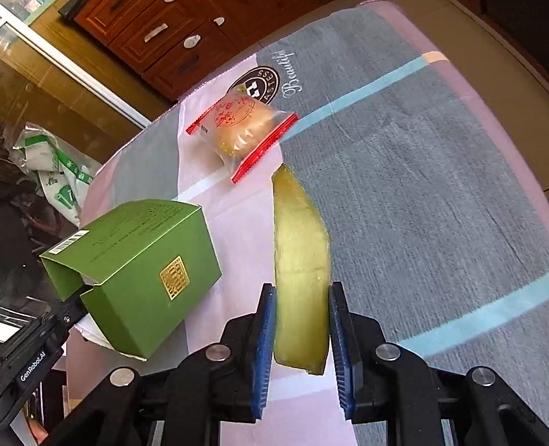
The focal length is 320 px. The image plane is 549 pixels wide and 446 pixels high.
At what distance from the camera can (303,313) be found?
111 mm

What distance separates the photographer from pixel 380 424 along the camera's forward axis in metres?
0.153

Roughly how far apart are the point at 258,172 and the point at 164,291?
14.1cm

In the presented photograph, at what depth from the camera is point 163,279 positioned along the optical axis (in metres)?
0.186

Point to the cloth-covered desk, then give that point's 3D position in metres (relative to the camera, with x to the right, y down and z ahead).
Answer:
(435, 171), at (0.109, -0.035, 0.192)

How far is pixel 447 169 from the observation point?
187 millimetres

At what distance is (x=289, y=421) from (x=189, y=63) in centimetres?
139.7

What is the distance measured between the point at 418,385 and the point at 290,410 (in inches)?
6.18

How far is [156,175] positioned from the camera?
0.384 metres

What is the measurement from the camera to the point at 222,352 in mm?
77

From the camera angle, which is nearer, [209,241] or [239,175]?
[209,241]

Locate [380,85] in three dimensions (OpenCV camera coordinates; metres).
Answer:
(0.090, -0.119, 0.245)

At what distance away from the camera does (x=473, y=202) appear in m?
0.171

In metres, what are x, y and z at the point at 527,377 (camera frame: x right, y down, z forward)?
(0.136, 0.088, 0.116)

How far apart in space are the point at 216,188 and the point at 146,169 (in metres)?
0.159

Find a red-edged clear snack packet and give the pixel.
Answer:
(241, 130)

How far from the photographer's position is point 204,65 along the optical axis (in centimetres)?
126.6

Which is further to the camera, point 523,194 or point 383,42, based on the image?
point 383,42
